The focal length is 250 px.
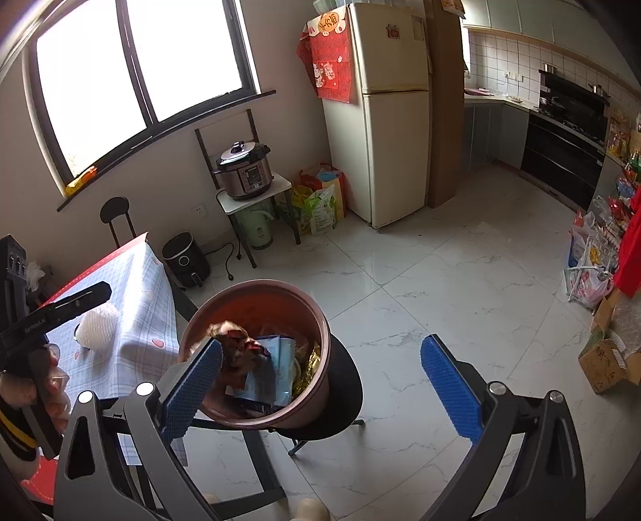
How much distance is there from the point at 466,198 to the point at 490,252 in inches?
24.90

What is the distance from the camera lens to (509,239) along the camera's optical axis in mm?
1329

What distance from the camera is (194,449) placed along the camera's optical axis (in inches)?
29.83

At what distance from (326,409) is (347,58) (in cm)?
140.3

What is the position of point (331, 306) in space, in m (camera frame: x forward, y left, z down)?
(1.231, -0.062, 0.202)

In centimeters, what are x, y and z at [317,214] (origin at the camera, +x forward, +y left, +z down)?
(152.7, 0.8, -32.6)

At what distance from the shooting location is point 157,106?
3.387ft

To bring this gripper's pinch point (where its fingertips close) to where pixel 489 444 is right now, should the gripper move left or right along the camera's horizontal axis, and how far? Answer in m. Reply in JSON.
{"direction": "right", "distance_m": 0.045}

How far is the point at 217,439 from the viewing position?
2.609ft

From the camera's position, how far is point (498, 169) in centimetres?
201.0

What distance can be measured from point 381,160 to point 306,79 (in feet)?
2.516

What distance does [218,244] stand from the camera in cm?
169.8

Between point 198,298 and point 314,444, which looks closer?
point 314,444

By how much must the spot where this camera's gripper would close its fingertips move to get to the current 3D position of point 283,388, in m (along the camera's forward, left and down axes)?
(0.212, 0.056, 0.150)

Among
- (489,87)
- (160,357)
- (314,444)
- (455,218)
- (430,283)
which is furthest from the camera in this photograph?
(489,87)

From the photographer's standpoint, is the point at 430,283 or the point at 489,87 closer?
the point at 430,283

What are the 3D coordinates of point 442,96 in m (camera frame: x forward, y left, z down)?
(1.101, -0.755, -1.037)

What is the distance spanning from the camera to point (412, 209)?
5.244 feet

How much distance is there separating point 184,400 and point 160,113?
1.695 meters

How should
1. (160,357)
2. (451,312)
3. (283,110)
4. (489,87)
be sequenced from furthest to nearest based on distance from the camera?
(489,87), (283,110), (451,312), (160,357)

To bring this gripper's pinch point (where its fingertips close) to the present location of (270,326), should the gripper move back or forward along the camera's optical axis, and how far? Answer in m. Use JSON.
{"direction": "forward", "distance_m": 0.338}

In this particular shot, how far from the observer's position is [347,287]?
129.6cm

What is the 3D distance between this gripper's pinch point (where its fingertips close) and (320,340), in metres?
0.275

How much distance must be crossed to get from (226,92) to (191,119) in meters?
0.343

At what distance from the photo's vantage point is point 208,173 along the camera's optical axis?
1376 mm

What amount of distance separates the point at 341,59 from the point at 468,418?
1.392m

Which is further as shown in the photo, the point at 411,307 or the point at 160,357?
the point at 411,307
